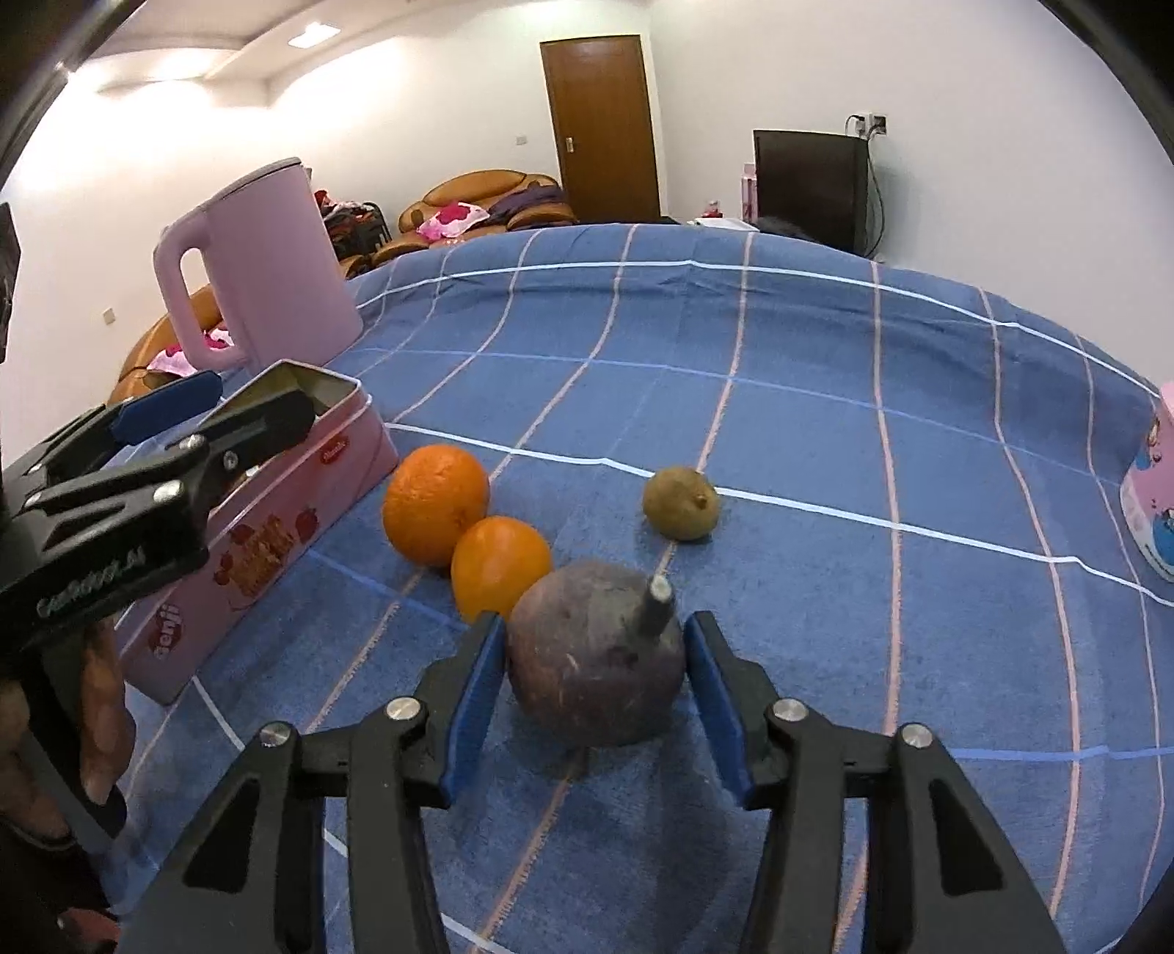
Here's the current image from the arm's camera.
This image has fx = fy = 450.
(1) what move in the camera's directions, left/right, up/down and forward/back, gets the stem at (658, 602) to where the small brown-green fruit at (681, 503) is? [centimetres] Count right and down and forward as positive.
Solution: (1.8, -2.0, 6.7)
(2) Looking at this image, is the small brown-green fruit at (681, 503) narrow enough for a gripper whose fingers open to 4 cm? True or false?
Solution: True.
